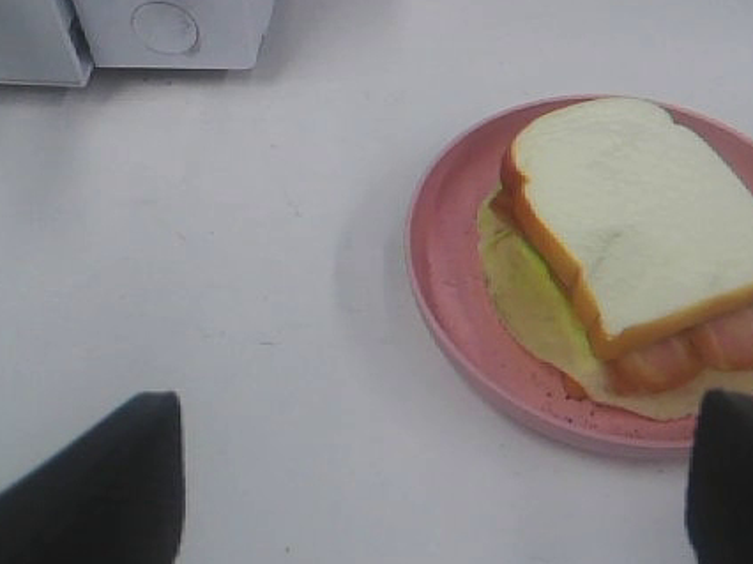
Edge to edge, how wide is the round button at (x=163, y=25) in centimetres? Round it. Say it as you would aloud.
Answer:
three centimetres
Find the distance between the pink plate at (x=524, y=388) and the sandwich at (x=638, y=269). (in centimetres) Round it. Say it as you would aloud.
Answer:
seven centimetres
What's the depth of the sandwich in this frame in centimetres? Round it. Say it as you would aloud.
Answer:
thirty-eight centimetres
